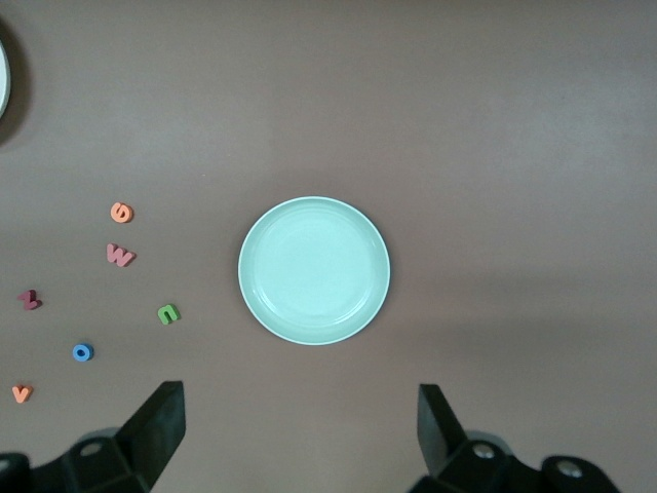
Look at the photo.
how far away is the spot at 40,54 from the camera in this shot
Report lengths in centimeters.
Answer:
51.2 cm
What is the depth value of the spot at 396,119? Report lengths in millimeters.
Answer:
515 mm
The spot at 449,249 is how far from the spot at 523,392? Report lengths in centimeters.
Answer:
23.6 cm
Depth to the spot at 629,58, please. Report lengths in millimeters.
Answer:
499 mm
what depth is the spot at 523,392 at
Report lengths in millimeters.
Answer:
563 mm
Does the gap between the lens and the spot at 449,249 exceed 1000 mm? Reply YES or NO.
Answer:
NO
